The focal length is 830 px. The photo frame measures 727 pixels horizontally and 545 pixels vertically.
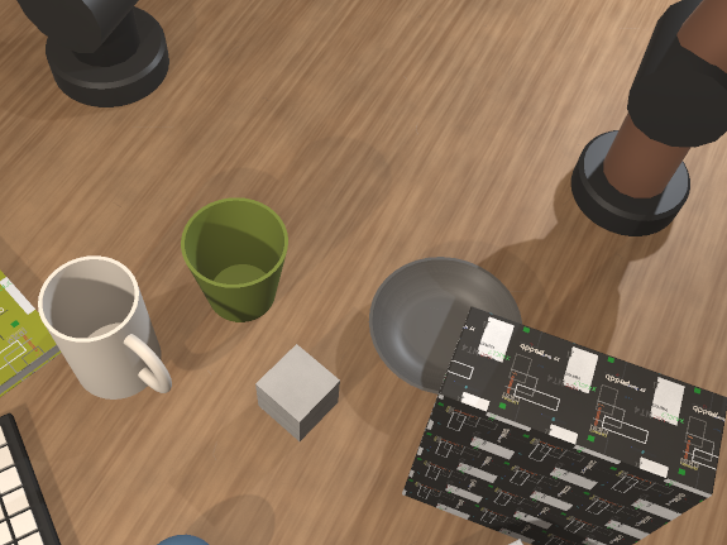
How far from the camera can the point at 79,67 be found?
0.831 m

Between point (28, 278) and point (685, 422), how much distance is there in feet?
1.847

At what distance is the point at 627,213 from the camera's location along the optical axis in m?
0.784

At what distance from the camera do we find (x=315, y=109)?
2.850 ft

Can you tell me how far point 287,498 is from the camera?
0.663 m

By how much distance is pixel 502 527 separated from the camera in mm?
647

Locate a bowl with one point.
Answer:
(431, 315)

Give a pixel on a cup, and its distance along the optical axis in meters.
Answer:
(237, 256), 0.755 meters

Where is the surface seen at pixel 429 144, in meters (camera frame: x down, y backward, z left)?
(-0.130, -0.854, -0.067)

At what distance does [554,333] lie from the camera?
75.4cm

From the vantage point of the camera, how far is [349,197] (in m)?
0.815

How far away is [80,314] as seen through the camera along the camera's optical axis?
687 millimetres

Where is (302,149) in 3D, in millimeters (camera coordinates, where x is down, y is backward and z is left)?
(-123, -841, 61)
